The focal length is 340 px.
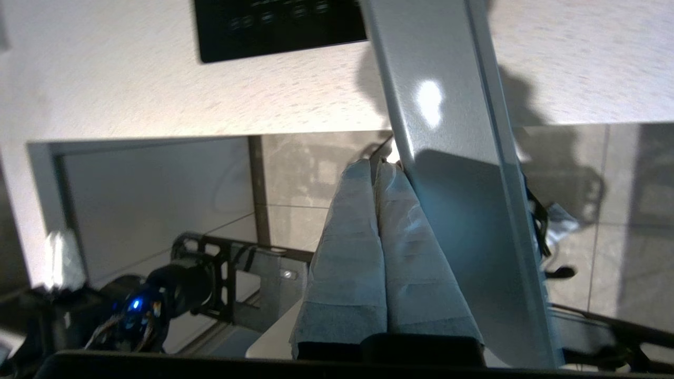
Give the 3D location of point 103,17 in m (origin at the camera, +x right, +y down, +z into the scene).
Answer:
(-0.345, -0.253, 0.492)

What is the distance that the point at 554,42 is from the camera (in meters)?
0.315

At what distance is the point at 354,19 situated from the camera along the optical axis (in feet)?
1.192

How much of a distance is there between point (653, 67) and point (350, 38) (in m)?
0.281

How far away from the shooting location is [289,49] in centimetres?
39.8

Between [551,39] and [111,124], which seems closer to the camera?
[551,39]

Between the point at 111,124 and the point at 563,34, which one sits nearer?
the point at 563,34

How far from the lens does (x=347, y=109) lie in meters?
0.394

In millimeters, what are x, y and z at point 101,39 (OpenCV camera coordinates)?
(-356, -225, 503)

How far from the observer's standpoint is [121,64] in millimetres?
500

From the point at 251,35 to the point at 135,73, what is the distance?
211mm

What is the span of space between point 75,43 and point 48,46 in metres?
0.065

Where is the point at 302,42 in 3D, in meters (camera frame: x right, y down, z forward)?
(-0.042, -0.170, 0.391)

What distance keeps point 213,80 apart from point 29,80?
15.77 inches

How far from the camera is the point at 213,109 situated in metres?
0.460

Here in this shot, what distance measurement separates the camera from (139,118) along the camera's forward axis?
20.18 inches

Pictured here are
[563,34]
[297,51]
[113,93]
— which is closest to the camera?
[563,34]

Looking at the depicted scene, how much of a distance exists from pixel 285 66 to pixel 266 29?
0.048m

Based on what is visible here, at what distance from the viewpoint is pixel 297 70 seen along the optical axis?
40.4 cm

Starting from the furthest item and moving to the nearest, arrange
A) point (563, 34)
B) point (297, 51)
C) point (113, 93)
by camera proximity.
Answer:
point (113, 93), point (297, 51), point (563, 34)

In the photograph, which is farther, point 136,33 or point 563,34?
point 136,33

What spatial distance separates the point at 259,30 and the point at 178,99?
0.162 m

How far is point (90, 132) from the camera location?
1.841ft
